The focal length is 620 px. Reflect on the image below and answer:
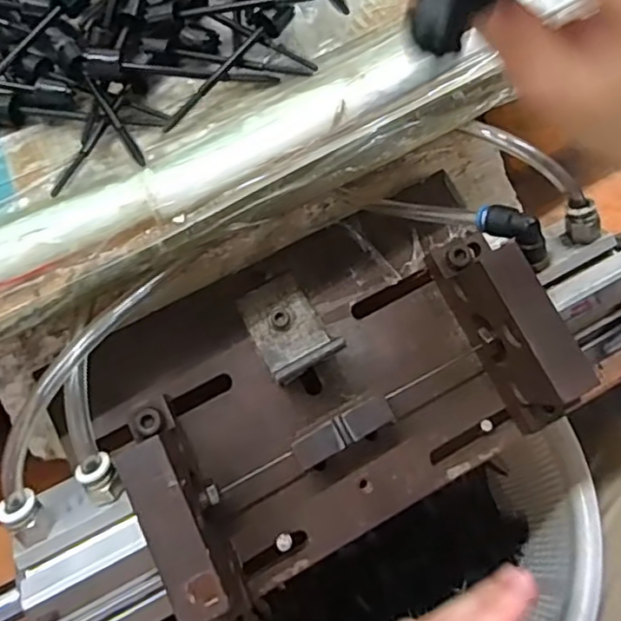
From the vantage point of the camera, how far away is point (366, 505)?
0.330 metres

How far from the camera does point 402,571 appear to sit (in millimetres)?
548

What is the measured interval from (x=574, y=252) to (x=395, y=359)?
0.347 ft

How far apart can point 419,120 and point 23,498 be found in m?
0.227

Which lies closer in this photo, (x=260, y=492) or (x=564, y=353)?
(x=564, y=353)

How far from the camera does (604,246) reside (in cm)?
29.6

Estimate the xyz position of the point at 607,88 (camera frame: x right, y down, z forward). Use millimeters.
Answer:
(85, -63, 170)

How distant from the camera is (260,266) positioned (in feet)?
1.111

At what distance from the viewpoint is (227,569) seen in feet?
0.980

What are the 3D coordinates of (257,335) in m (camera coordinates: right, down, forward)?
(-0.027, 0.011, 0.330)

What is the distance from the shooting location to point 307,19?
0.298 meters

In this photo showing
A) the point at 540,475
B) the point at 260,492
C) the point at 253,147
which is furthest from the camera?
the point at 540,475

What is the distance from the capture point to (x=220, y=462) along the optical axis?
0.327m

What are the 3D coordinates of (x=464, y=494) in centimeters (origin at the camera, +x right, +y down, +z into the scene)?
(14.3, 16.6, 60.7)

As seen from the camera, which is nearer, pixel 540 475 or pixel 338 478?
pixel 338 478

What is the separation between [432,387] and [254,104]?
0.569 feet

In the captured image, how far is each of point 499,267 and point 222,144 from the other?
13.2 cm

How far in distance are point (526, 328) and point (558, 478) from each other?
12.11 inches

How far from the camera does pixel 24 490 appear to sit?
10.18 inches

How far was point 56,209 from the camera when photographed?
0.245 meters

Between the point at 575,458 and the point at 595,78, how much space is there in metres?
0.417

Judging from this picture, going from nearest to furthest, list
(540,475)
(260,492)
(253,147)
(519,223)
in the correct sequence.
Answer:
1. (253,147)
2. (519,223)
3. (260,492)
4. (540,475)
